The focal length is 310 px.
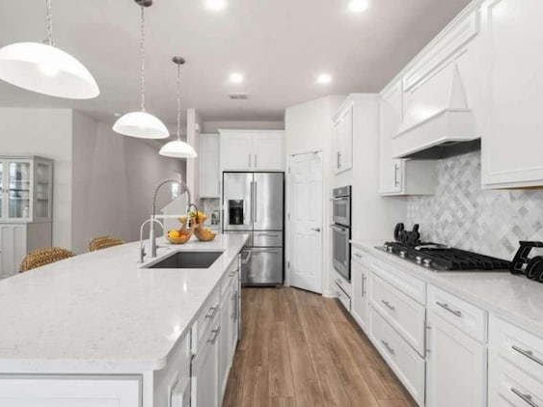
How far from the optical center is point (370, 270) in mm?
2591

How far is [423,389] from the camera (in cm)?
169

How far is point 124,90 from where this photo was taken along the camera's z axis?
425 cm

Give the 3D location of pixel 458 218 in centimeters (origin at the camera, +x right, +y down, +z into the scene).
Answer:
(143, 11, 233)

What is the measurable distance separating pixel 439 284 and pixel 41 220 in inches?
216

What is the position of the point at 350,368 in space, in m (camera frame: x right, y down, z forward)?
(0.60, 1.24, 2.30)

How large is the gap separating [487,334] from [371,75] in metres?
3.21

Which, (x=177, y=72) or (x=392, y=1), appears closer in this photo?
(x=392, y=1)

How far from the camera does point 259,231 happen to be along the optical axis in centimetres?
469

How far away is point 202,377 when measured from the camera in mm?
1193

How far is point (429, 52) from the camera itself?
2.10 meters

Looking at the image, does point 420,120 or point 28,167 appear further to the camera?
point 28,167

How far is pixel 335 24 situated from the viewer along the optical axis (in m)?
2.62

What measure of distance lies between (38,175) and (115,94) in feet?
5.83

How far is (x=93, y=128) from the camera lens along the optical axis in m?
5.72

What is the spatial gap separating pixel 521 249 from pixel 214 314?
5.17ft

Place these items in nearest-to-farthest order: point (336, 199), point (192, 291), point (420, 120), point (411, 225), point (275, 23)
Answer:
point (192, 291) → point (420, 120) → point (275, 23) → point (411, 225) → point (336, 199)

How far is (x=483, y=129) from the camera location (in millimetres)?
1600

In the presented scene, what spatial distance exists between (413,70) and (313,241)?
257cm

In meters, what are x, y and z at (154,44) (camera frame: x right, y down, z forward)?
(-1.13, -1.53, 2.99)

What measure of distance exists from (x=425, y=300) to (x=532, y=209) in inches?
29.6

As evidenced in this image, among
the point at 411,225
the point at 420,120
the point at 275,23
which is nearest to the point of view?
the point at 420,120
